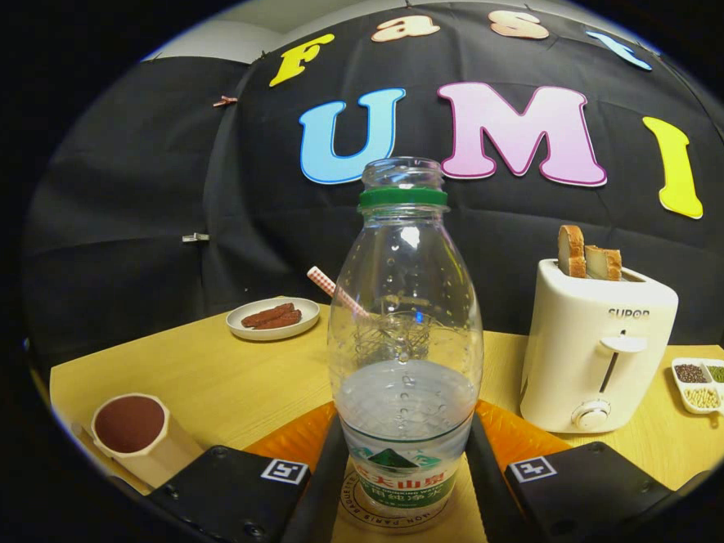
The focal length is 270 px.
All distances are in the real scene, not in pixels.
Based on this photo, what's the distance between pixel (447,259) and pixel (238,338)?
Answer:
47.6 cm
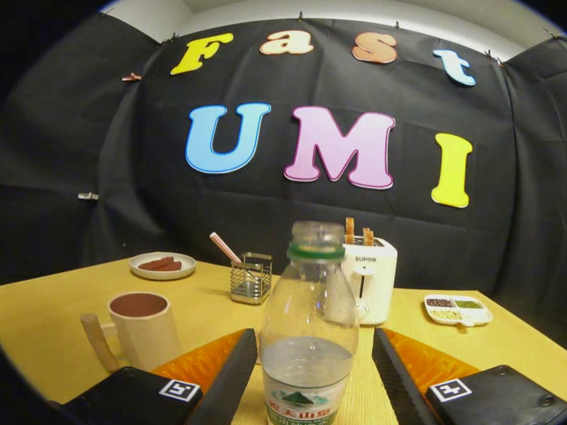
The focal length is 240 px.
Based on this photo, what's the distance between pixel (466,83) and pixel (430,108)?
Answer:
30.2 cm
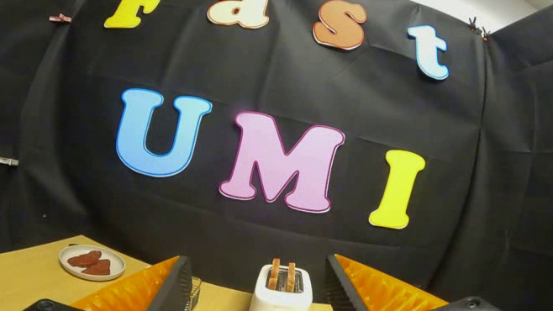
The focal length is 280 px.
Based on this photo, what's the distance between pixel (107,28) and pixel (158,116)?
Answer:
54.4 cm
